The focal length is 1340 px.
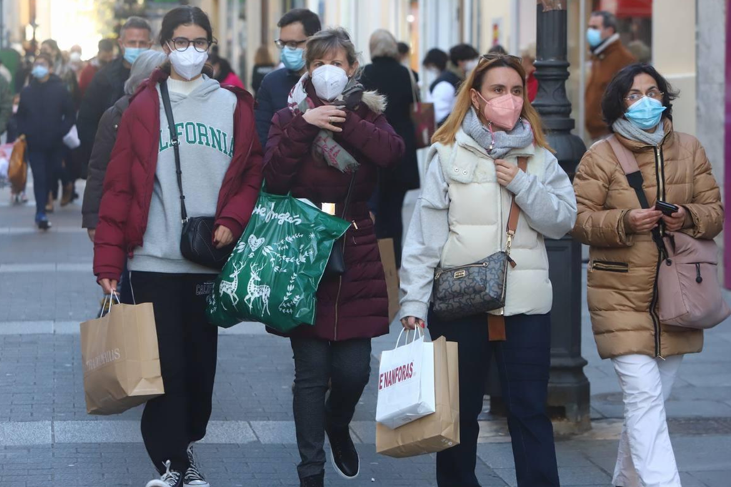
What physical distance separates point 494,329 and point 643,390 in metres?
0.73

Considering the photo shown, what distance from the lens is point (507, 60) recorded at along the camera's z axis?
15.9 feet

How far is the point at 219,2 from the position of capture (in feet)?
163

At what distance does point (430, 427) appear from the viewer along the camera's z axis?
4558 mm

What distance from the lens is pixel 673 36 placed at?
38.5 ft

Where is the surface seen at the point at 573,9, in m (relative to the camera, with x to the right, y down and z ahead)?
(2.36, -2.65, 15.12)

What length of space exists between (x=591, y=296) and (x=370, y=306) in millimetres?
892

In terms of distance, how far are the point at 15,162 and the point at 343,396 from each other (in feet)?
40.8

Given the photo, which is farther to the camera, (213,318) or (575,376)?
(575,376)

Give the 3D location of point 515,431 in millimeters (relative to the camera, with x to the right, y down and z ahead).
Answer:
(545, 686, 4877)

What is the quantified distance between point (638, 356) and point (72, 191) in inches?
542

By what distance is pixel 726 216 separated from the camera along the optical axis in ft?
34.8

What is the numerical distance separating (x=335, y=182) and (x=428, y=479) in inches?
57.4

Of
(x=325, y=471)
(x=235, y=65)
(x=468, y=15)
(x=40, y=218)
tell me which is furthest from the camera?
(x=235, y=65)

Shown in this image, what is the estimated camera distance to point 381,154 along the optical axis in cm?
504

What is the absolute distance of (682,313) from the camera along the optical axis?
198 inches

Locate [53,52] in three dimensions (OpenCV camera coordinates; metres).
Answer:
(-4.76, -2.91, 20.43)

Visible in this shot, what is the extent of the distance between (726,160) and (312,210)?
645 centimetres

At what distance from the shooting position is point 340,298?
5061 millimetres

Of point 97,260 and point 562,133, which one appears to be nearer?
point 97,260

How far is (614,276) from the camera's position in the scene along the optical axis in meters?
5.19

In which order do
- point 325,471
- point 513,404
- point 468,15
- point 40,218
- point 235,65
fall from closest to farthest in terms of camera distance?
point 513,404, point 325,471, point 40,218, point 468,15, point 235,65

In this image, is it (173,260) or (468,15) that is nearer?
(173,260)
